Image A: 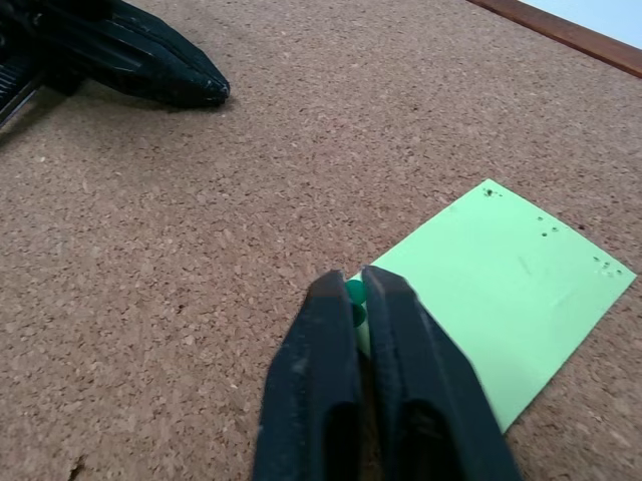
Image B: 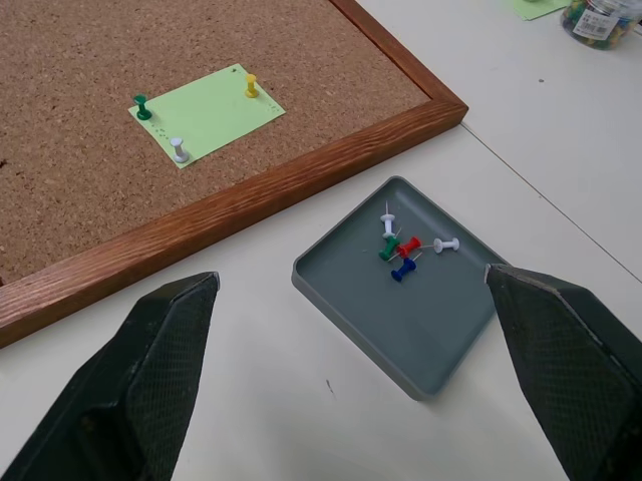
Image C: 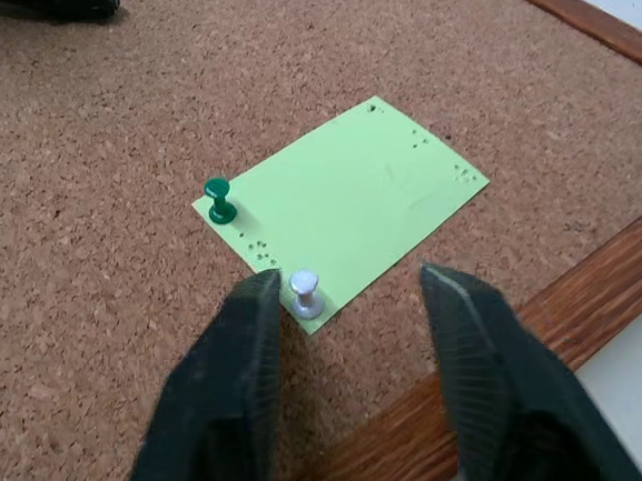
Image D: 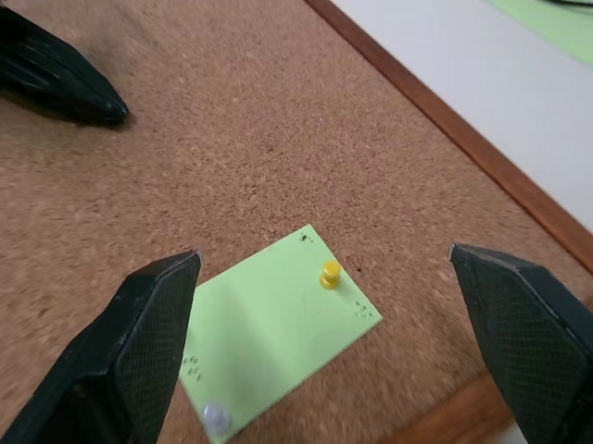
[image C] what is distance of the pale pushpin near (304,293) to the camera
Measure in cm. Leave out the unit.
9.8

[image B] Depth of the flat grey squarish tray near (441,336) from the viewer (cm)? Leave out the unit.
19.6

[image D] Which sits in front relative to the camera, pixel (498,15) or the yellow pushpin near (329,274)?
yellow pushpin near (329,274)

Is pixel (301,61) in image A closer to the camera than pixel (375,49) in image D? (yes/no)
Yes.

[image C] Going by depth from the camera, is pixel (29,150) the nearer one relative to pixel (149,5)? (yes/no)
Yes.

